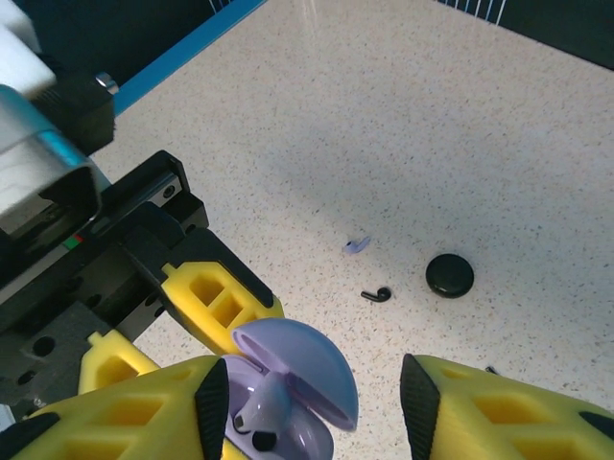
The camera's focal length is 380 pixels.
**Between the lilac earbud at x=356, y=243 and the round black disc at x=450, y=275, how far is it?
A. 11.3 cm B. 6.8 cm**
A. 11.3 cm

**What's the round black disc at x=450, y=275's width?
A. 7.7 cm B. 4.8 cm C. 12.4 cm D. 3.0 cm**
B. 4.8 cm

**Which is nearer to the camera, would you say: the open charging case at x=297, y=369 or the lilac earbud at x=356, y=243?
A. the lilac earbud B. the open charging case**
B. the open charging case

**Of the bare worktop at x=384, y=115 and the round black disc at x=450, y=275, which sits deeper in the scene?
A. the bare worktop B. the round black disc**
A. the bare worktop

